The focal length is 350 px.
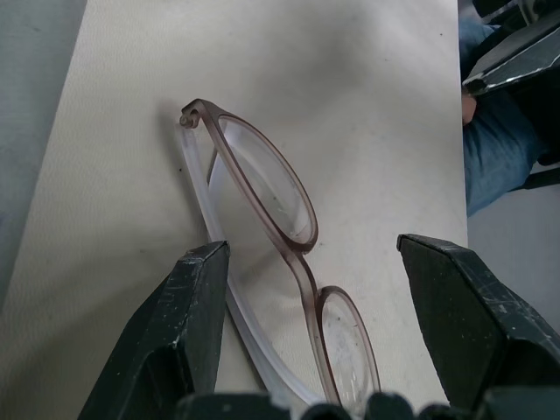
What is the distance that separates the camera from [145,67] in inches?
4.95

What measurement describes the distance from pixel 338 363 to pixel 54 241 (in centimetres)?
10.3

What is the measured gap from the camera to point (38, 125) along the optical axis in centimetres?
10.1

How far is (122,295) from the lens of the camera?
0.100 m

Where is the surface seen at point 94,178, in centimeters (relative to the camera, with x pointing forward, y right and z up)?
(10.6, -5.7, 1.0)

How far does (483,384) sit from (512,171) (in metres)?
0.790

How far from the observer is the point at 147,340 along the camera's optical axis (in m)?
0.061

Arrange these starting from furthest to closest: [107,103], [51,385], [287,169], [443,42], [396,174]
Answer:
[443,42] > [396,174] > [287,169] > [107,103] > [51,385]

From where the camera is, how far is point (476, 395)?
0.066m

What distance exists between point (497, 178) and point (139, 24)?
0.759m

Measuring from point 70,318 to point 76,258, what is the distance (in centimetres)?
1.6

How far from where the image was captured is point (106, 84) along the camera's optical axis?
0.382ft

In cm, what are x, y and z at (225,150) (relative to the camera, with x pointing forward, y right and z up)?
(11.9, -1.9, 2.1)

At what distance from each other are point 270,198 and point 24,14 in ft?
0.325

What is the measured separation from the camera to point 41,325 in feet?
0.290

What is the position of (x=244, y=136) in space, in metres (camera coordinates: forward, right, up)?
(0.138, -0.014, 0.030)

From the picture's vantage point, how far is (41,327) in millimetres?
88

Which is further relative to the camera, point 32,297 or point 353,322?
point 353,322

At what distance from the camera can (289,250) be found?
130mm

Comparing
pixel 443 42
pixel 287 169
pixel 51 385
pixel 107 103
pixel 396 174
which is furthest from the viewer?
pixel 443 42

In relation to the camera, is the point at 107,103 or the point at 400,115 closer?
the point at 107,103

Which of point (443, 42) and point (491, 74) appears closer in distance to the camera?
point (491, 74)

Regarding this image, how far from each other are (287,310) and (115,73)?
10.3 cm
